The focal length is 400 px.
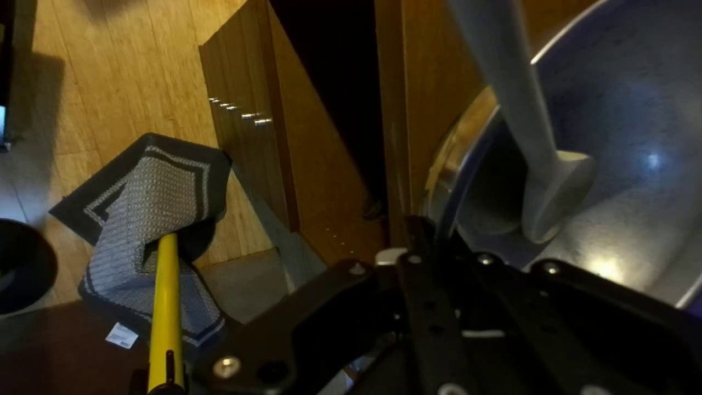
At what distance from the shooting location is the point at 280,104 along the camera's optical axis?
58.7cm

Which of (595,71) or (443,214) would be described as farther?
(595,71)

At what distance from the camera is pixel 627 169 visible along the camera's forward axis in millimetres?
205

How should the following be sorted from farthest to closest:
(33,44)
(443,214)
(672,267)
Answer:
1. (33,44)
2. (672,267)
3. (443,214)

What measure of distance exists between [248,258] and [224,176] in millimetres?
384

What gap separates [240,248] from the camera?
181.6cm

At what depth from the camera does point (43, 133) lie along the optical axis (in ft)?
4.792

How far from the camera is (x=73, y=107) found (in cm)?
148.0

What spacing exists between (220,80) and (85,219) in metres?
0.898

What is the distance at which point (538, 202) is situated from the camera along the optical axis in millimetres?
173

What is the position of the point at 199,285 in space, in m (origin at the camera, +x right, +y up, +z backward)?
(-0.650, -0.356, -1.699)

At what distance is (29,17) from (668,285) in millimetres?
1818

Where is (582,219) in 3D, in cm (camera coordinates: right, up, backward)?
(12.3, -1.0, -21.5)

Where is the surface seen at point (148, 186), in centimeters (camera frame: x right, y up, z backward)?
(-74.8, 5.3, -147.3)

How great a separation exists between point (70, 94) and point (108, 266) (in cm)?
64.3

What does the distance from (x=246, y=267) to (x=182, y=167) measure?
1.700ft

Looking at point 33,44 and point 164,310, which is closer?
point 164,310

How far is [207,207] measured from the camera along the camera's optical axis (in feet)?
5.439

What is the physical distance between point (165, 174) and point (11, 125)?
523mm

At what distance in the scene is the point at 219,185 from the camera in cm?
171.2

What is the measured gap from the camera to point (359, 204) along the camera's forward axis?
0.685m

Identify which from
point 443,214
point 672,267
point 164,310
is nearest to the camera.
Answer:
point 443,214

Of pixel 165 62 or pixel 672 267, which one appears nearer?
pixel 672 267
